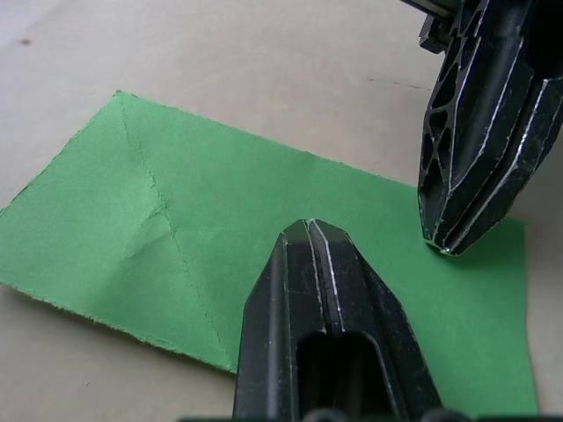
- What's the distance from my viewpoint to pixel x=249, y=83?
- ~13.8 centimetres
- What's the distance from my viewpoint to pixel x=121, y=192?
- ~10.1 centimetres
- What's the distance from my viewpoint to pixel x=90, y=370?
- ~7.9 centimetres
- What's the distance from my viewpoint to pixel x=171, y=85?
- ~13.2 centimetres
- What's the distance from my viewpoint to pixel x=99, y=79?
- ~13.0 centimetres
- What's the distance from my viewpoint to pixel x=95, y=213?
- ~9.7 centimetres
